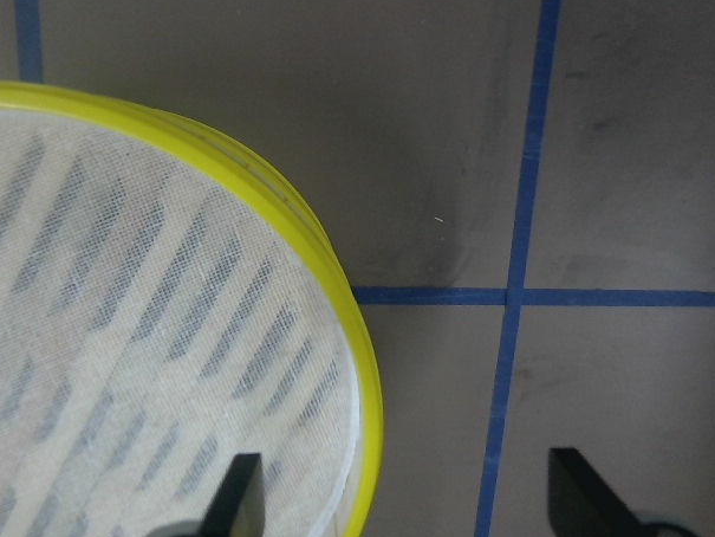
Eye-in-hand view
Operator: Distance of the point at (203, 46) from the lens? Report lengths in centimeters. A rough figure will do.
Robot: 25
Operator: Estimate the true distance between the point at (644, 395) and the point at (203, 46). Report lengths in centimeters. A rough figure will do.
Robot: 32
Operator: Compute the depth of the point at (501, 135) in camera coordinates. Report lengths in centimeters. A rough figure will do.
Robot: 28
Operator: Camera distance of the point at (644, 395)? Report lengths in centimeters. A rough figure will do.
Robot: 33
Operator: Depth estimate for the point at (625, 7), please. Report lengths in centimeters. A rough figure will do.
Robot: 27
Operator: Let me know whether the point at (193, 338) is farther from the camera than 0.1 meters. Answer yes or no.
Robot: yes
